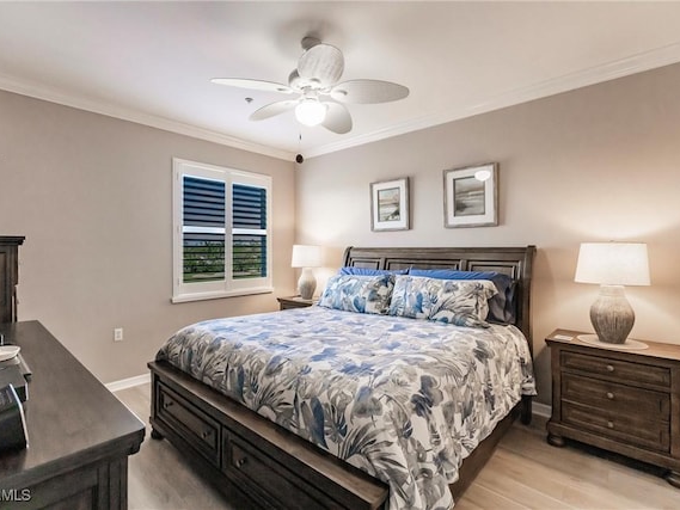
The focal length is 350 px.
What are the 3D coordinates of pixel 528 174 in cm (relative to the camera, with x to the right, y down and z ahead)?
(161, -68, 306)

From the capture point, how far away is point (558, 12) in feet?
6.72

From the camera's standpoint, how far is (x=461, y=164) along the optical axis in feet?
11.3

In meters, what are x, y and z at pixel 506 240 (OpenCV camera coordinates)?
(1.48, -0.13, 3.19)

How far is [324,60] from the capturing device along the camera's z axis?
1.95 meters

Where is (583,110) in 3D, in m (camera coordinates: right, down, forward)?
(1.89, -1.12, 2.80)

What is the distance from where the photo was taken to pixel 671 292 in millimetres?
2465

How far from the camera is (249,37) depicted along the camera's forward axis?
7.31ft

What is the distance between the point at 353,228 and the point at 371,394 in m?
3.03

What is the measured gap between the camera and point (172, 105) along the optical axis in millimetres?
3257

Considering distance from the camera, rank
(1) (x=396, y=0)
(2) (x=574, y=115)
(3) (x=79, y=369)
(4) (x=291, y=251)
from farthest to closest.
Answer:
(4) (x=291, y=251) → (2) (x=574, y=115) → (1) (x=396, y=0) → (3) (x=79, y=369)

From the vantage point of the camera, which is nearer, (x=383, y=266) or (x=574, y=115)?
(x=574, y=115)

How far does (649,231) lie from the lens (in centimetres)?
254

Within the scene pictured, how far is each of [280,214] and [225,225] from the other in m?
0.88

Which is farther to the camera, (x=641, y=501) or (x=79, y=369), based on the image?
(x=641, y=501)

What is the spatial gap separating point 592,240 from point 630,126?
0.85 metres

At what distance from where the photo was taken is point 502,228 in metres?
3.22

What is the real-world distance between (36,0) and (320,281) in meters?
3.56

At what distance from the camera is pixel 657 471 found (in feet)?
7.23

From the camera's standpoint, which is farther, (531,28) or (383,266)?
(383,266)

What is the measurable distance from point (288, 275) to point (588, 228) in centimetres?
343

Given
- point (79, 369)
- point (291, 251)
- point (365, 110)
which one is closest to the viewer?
point (79, 369)

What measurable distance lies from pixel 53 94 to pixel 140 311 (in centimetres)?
203
